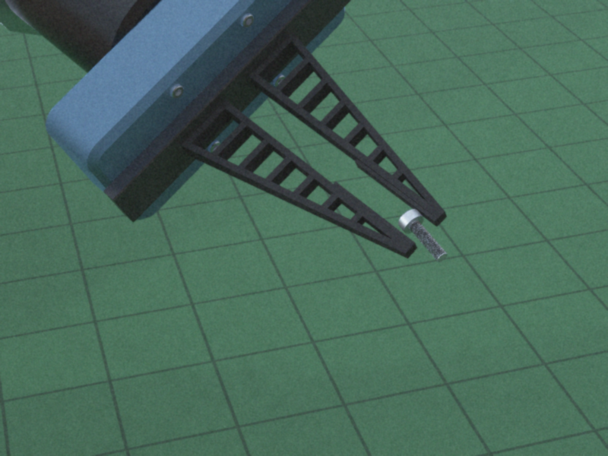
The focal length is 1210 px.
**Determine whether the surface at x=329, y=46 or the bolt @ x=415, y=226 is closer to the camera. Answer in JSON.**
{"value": "bolt @ x=415, y=226"}

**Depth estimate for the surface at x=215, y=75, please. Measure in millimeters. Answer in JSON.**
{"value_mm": 414}

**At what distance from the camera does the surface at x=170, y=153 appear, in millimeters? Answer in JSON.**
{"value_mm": 411}

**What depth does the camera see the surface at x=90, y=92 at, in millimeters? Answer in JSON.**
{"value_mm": 405}

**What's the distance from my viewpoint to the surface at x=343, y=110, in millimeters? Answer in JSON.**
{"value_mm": 405}

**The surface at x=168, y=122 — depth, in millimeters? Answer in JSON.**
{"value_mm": 411}

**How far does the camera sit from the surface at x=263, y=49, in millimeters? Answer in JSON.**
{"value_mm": 415}

